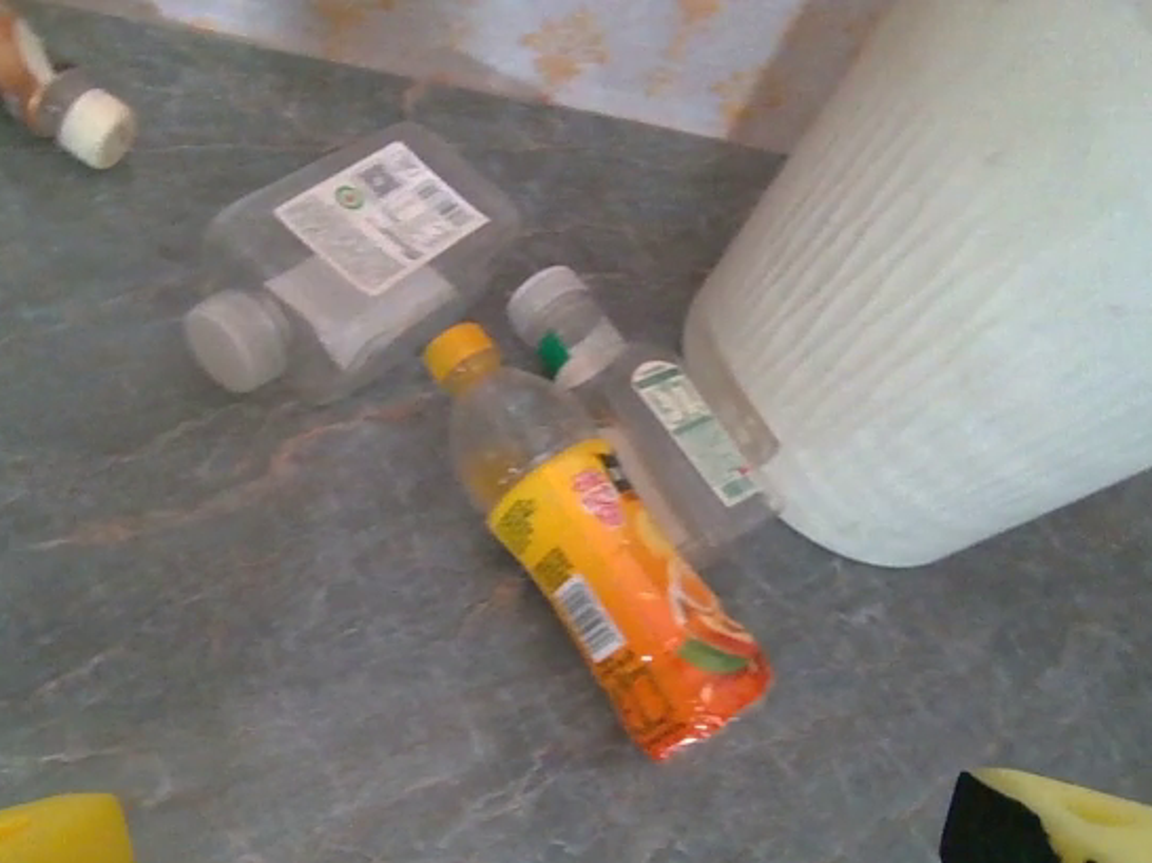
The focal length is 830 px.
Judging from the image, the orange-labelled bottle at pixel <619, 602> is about twenty centimetres long.
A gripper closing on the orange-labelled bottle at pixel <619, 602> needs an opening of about five centimetres.
